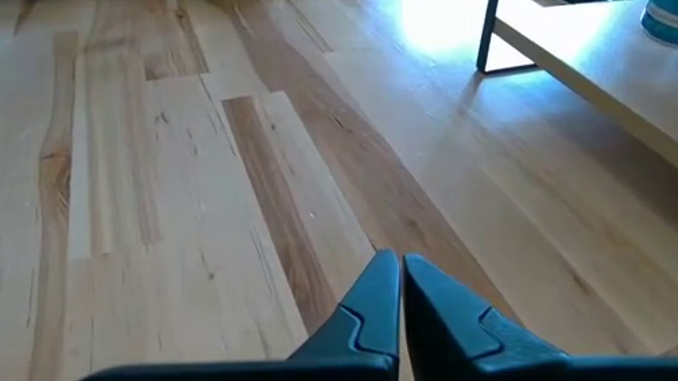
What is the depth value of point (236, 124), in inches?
11.1 in from the camera.

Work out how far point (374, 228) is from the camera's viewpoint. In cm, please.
22.1 cm, roughly.

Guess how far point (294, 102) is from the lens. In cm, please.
It's 30.3 cm away.

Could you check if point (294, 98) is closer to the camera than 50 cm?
Yes

